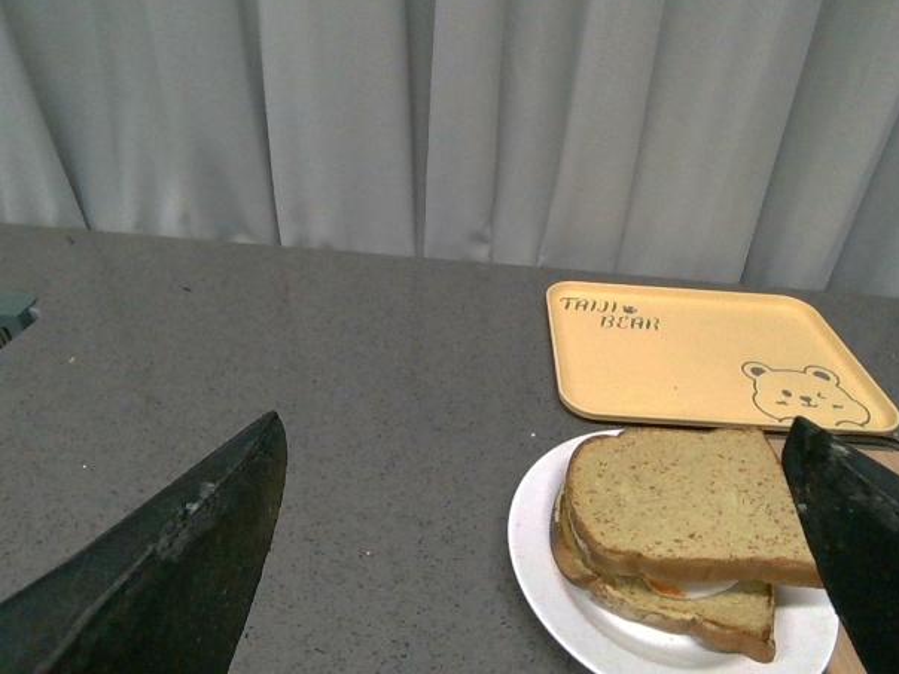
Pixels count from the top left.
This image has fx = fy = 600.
**Question:** Is the plate at [613, 644] left or right of the gripper, and by how much, in inches? Number only. Use signs: + is right.
**Answer:** 2.6

**Question:** In the tool frame, what's the up-or-down component of the offset to the plate at [613, 644] from the tool axis, in inches? Number only. Positive means up.
**Answer:** -9.8

**Question:** How far should the end effector advance along its axis to be level with the plate at [613, 644], in inches? Number only.
**Answer:** 4.6

